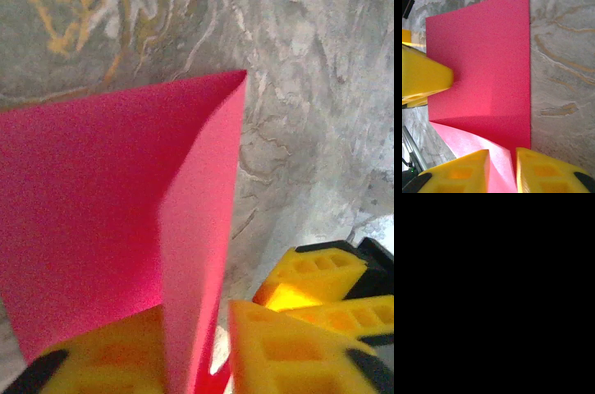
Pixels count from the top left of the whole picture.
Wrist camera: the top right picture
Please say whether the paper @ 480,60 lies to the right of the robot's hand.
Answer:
no
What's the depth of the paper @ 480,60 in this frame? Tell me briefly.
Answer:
About 124 mm from the camera.
